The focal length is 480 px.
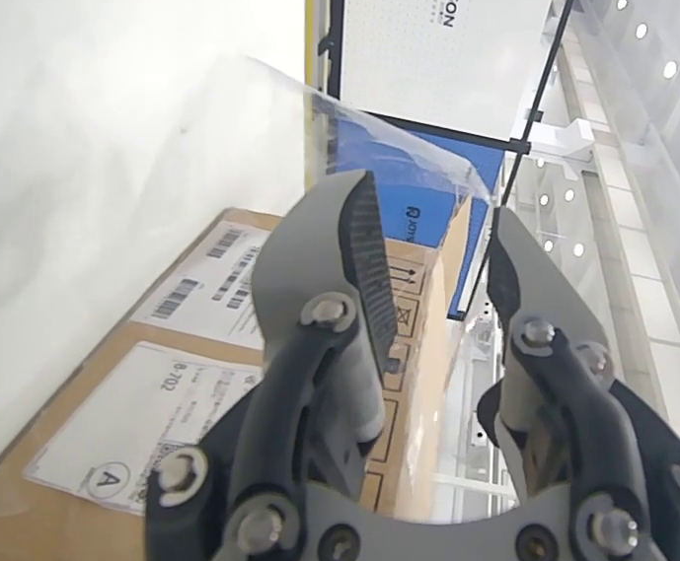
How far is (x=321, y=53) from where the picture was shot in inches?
91.61

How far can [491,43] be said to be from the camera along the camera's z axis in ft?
6.573

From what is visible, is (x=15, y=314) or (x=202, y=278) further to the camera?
(x=202, y=278)

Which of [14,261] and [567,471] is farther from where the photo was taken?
[14,261]

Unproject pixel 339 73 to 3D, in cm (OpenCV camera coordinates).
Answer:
(-1.7, -105.9, 235.2)

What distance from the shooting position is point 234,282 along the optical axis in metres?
0.298

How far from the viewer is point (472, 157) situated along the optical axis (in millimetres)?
2443

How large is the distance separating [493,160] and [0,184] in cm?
250.7

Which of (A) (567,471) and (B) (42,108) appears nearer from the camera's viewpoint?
(A) (567,471)

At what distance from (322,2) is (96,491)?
2.364m

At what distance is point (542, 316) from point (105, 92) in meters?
0.214

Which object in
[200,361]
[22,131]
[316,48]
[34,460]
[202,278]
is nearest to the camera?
[22,131]

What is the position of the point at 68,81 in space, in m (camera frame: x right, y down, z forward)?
(-0.108, -0.080, 0.200)

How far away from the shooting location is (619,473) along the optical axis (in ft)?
0.207

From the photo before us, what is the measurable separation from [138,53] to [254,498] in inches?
9.00

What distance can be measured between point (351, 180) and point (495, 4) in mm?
2225

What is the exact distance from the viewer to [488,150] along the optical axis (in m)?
2.389

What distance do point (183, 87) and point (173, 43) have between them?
0.026 m

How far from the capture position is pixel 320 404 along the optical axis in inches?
3.43

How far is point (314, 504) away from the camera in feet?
0.231

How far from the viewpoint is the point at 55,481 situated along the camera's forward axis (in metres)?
0.211

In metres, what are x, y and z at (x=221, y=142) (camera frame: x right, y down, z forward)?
(-0.081, -0.095, 0.334)

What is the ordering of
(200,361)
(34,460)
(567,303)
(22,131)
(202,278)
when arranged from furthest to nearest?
1. (202,278)
2. (200,361)
3. (34,460)
4. (22,131)
5. (567,303)
